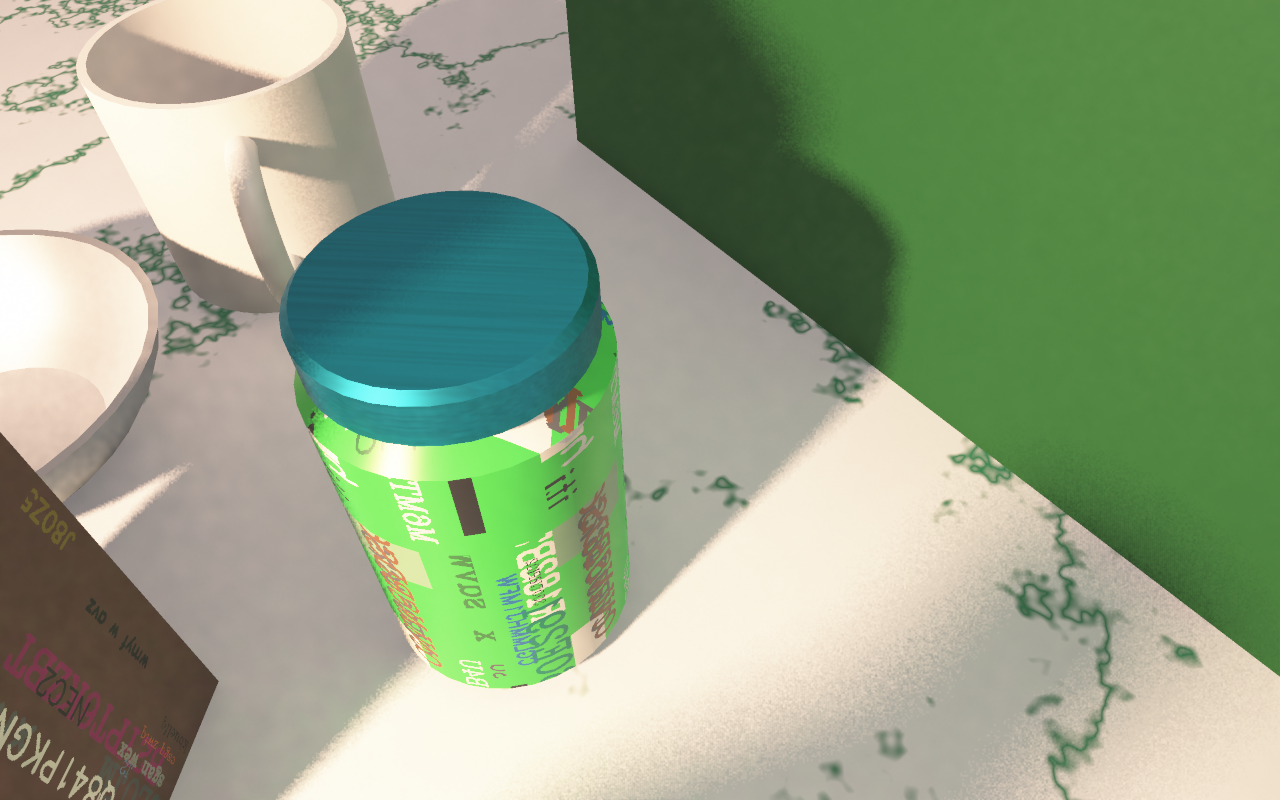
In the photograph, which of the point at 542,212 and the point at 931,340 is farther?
the point at 931,340

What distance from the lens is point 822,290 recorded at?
1.049 feet

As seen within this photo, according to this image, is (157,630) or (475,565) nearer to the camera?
(475,565)

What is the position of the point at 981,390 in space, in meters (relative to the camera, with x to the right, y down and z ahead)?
(0.106, -0.003, 0.279)

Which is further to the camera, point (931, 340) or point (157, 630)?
point (931, 340)

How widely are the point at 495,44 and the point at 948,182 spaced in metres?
0.31

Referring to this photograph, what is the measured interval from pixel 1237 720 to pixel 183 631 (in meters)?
0.28

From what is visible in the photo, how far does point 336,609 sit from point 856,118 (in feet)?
0.69

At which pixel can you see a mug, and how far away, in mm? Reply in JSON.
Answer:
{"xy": [268, 126], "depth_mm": 290}

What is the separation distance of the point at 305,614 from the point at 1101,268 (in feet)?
0.77

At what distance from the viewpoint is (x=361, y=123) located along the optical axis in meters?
0.32

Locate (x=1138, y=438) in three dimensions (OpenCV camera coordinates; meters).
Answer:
(0.133, 0.010, 0.240)

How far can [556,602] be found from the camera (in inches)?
8.30

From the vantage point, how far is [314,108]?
298mm

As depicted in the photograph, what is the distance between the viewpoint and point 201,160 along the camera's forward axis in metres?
0.29

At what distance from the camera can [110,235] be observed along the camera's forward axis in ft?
1.23

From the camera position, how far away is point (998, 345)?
26.4cm

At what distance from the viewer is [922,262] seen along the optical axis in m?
0.27
